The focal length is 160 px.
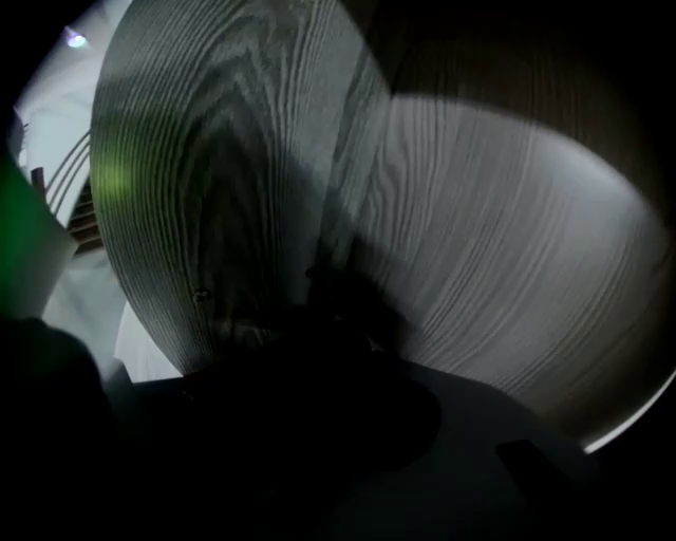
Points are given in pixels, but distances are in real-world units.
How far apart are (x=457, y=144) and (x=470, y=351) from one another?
11.4 cm

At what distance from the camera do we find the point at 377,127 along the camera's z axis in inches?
2.97

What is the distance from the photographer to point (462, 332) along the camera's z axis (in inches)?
3.02

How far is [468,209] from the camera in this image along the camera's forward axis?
0.063 m

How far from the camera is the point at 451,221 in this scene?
70 mm

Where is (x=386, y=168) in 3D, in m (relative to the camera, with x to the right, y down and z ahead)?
(0.029, -0.064, 0.086)

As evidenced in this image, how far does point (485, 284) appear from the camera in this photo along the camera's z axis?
0.211 feet

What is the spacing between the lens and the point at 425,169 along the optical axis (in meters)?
0.072

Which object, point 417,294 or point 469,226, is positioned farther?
point 417,294

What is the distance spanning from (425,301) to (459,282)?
24mm

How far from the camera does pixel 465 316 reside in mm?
74

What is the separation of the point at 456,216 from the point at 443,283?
0.123ft

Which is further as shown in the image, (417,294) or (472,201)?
(417,294)

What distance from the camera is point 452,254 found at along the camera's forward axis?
0.074m

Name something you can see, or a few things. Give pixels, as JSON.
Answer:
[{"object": "grey wood panel", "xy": [496, 234]}, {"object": "cloth", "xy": [343, 291]}]

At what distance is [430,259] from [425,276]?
1.1 cm

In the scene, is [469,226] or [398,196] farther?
[398,196]

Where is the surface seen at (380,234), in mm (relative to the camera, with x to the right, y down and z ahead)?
(28, -25, 102)
